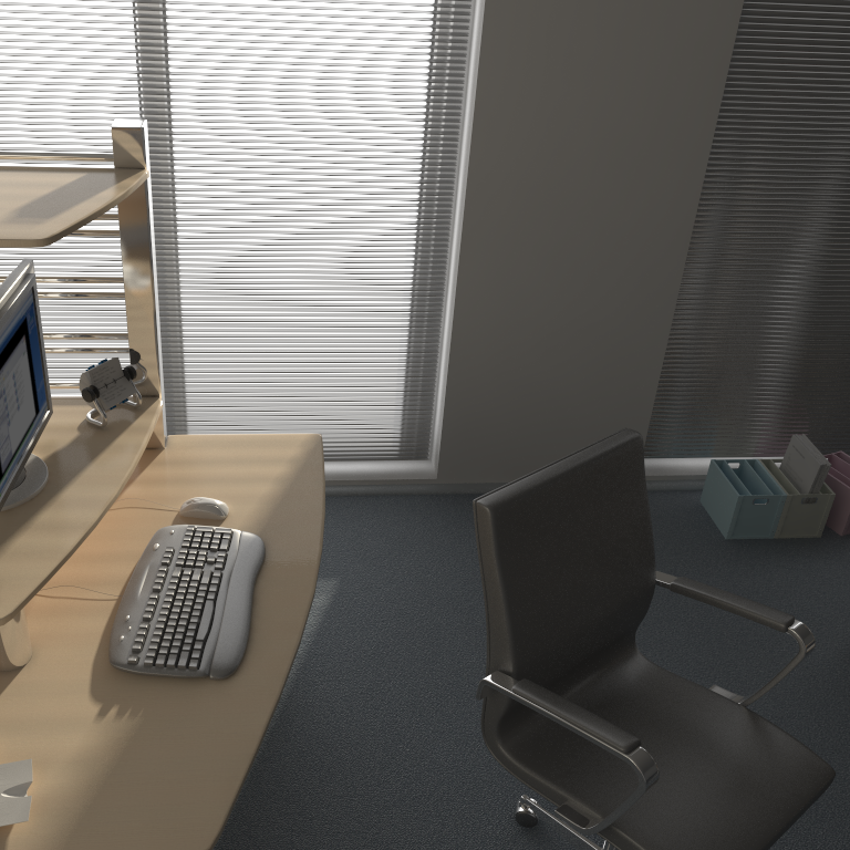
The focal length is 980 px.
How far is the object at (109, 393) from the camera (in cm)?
237.9
